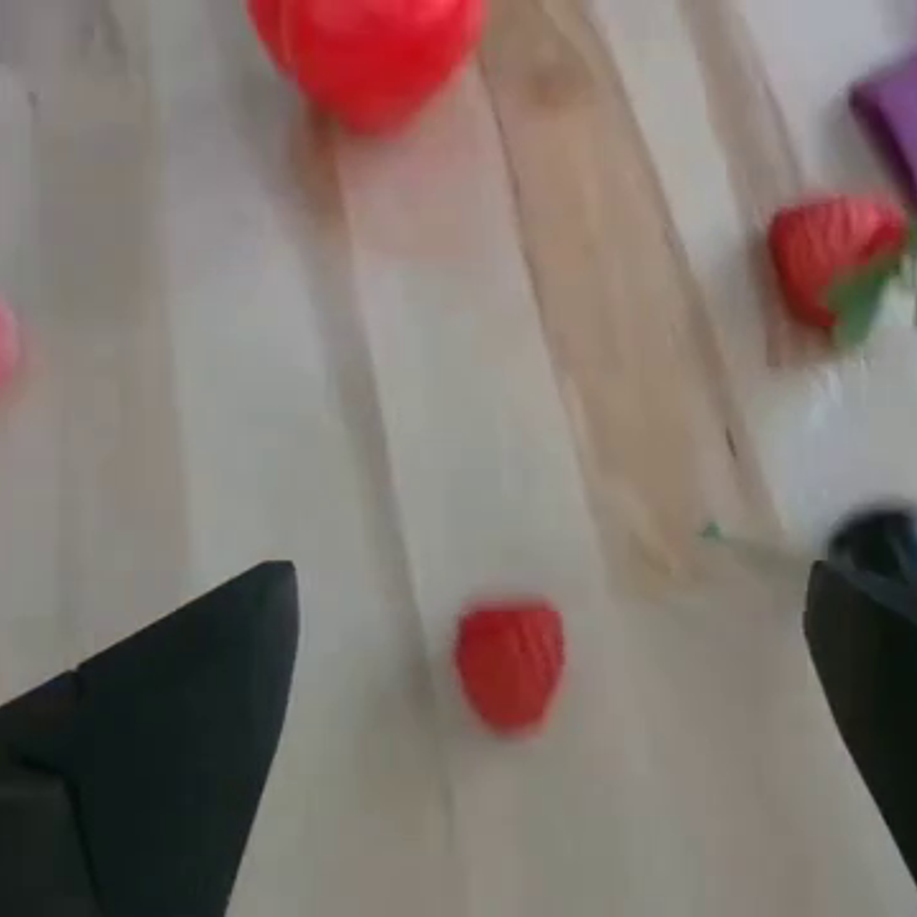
To place the strawberry at column 836, row 255 at the small red berry, which direction across the image would it travel, left or right? Left
Within the camera frame, is the strawberry at column 836, row 255 situated up or down from the small red berry? Up
Is 1.7 inches forward too far, in the sense that the gripper's fingertips would go past the strawberry at column 836, row 255? No
Picture the gripper moving 1 inch forward the way it points: would its fingertips end up past the small red berry? No
